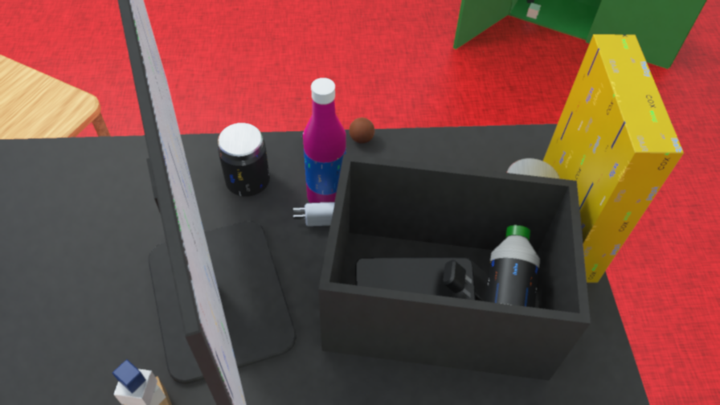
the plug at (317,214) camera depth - 93.8 cm
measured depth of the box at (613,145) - 74.3 cm
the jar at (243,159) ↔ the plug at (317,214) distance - 13.2 cm
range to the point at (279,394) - 81.2 cm
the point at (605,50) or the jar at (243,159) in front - The point at (605,50)
